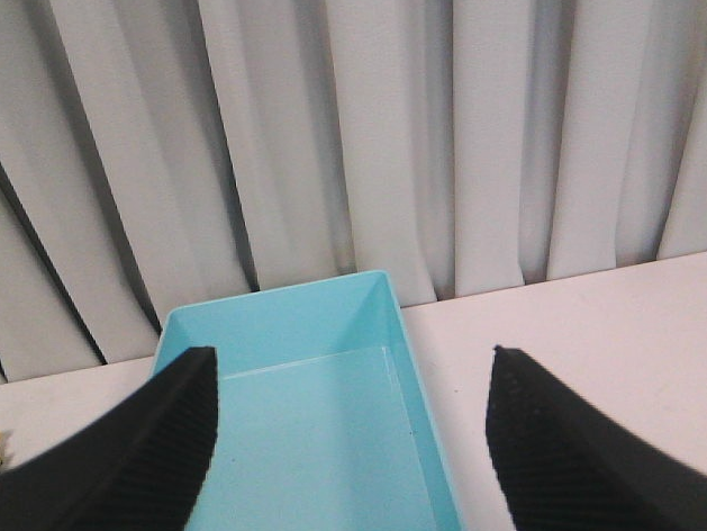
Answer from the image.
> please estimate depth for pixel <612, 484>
2.7 in
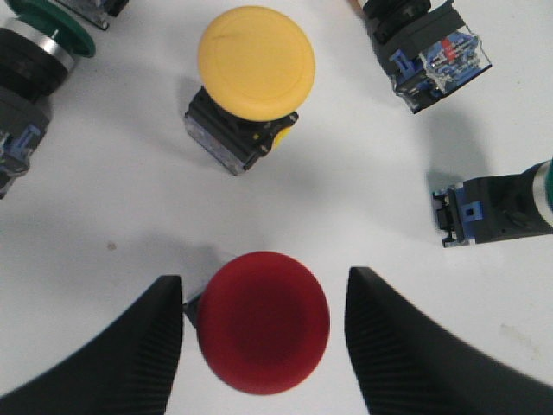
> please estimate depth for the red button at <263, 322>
4.8 in
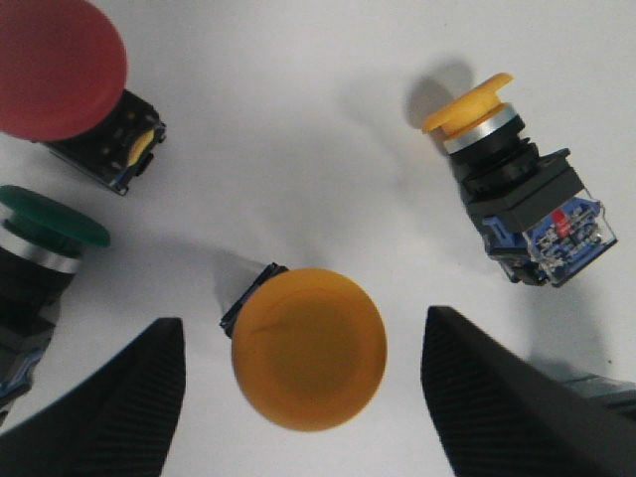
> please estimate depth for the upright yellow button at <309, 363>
4.7 in
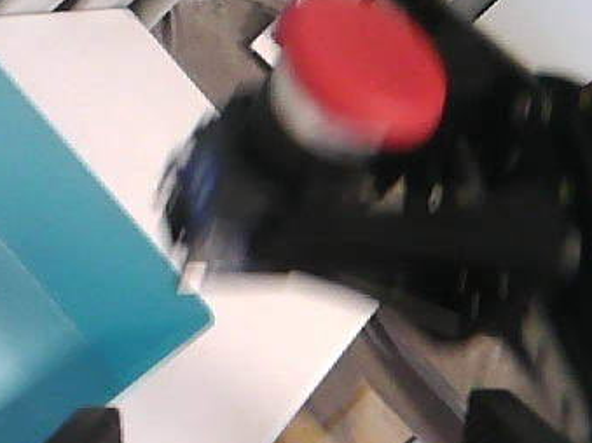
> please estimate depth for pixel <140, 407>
25.9 in
